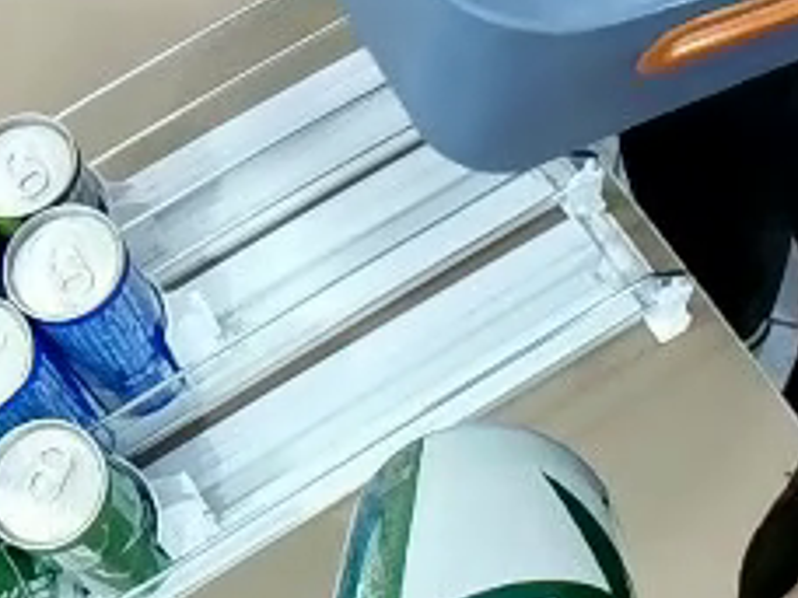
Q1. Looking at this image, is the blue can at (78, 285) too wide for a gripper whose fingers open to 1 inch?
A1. yes

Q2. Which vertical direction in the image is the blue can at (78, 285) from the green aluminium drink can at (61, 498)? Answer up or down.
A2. up

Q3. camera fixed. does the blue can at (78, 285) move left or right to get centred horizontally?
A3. right

